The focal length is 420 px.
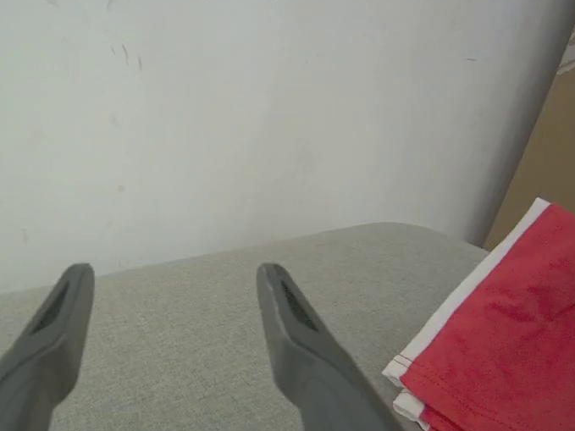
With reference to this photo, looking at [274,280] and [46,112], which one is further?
[46,112]

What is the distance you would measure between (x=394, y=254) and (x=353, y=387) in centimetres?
46.7

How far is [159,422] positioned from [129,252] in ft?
1.251

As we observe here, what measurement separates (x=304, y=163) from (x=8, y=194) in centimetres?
44.4

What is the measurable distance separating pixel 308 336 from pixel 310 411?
14mm

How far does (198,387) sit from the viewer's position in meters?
0.253

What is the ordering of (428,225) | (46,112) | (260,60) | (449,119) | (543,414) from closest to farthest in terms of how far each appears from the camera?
(543,414) < (46,112) < (260,60) < (449,119) < (428,225)

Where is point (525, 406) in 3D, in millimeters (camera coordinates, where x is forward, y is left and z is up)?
(275, -141, -115)

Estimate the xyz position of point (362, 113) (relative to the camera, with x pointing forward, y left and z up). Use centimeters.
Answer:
(74.4, -11.7, 16.6)

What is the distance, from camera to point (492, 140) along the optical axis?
102.5 cm

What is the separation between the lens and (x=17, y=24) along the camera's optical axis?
38.3cm

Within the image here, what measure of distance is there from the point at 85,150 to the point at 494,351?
17.58 inches

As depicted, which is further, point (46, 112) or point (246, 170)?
point (246, 170)

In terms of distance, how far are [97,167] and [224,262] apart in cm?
21.1

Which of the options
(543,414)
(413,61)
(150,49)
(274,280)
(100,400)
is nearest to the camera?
(274,280)

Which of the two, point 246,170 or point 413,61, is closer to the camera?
point 246,170

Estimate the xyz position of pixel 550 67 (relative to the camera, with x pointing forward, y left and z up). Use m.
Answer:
(1.049, -0.556, 0.318)

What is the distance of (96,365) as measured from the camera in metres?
0.252

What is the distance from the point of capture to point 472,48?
0.854 meters

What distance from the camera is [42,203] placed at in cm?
46.0

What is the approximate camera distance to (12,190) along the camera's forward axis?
1.420ft

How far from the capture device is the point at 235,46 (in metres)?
0.550

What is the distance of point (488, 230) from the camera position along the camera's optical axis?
1179 mm
